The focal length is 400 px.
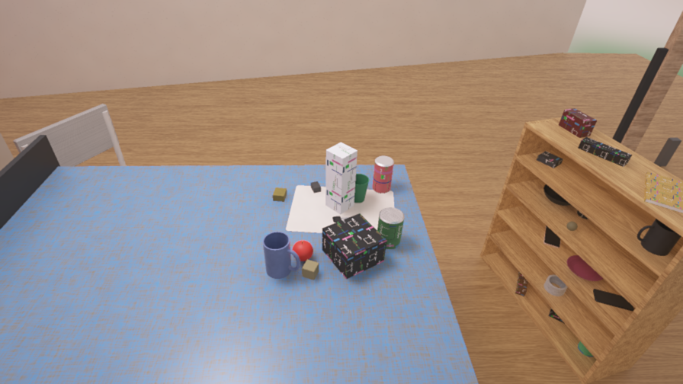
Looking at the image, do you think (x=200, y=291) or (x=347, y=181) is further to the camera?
(x=347, y=181)

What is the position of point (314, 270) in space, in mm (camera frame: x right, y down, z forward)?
(-73, 213, 1087)

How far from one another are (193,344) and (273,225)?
1.455ft

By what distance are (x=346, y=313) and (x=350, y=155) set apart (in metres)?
0.47

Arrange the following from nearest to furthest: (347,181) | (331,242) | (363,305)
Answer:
(363,305) → (331,242) → (347,181)

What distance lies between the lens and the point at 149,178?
1461mm

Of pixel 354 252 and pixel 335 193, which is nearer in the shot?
pixel 354 252

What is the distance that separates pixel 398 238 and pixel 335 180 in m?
0.27

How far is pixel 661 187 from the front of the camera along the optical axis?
4.750 ft

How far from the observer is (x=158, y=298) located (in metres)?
1.04

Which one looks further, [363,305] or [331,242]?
[331,242]

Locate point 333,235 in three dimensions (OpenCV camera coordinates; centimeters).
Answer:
(-2.2, 12.1, 112.4)

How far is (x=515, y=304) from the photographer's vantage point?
211.9 centimetres

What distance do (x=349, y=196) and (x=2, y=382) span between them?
965 millimetres

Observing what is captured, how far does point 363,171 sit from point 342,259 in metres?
0.53

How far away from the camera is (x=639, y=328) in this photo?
5.142 feet

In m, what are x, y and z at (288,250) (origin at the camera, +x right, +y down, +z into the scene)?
(-0.140, 0.154, 1.062)

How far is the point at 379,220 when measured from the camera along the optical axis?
3.849 ft

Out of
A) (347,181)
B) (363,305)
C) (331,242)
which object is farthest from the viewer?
(347,181)

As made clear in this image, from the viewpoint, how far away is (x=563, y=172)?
6.075 ft

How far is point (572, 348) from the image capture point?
190.2 cm

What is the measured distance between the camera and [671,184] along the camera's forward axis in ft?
4.81

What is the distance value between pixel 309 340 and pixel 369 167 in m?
0.78
